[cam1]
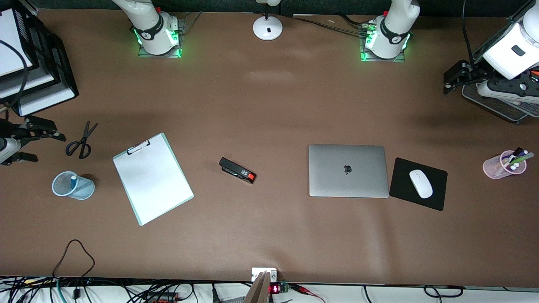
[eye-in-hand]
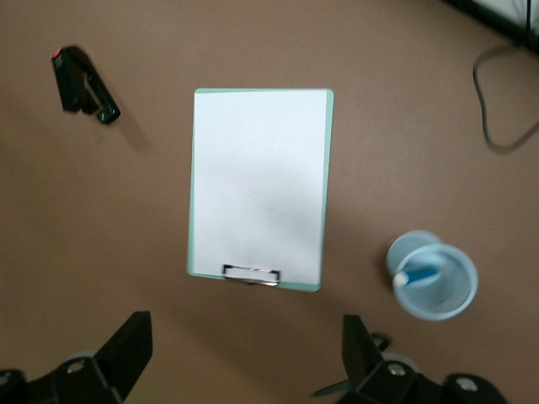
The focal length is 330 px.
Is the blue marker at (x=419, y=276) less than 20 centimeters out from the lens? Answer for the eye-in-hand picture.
No.
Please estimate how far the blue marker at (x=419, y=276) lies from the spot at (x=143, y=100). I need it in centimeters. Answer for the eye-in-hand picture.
About 50.0 centimeters.
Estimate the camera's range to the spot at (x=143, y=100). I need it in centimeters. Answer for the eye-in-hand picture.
About 54.7 centimeters.
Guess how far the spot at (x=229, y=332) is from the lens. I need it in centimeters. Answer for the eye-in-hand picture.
About 54.9 centimeters.
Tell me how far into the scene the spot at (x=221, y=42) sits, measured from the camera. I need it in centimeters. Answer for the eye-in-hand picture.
About 51.2 centimeters.
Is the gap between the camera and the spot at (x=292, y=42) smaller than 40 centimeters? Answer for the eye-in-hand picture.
No.
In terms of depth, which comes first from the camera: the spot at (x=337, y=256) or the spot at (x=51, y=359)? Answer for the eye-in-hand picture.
The spot at (x=337, y=256).
